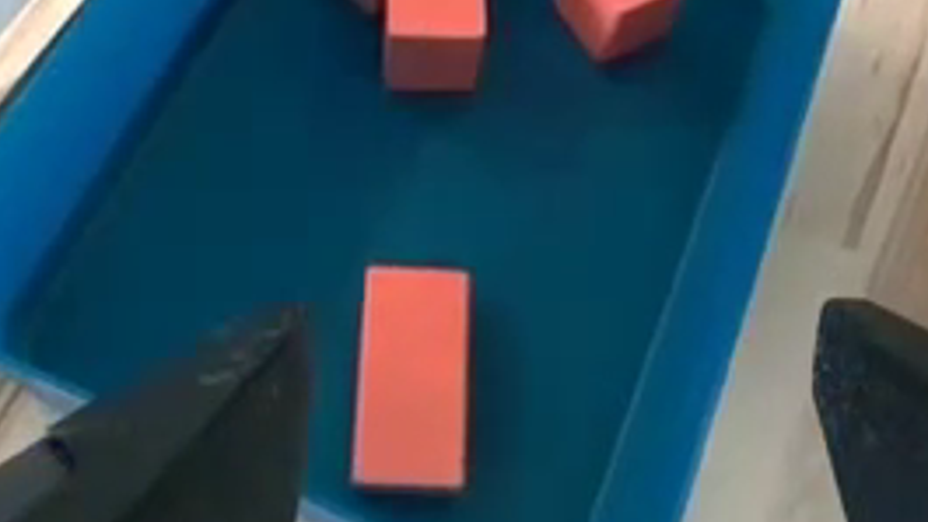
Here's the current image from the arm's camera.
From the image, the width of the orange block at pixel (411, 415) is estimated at 1 in.
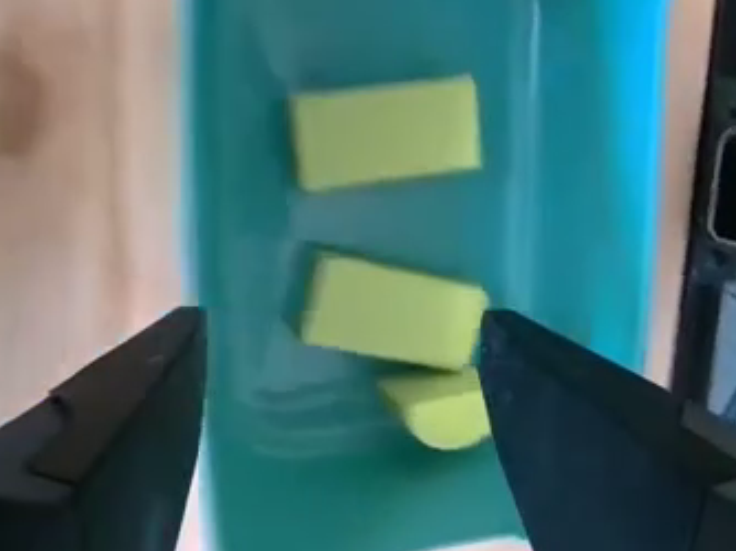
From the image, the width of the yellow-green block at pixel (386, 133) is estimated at 1 in.
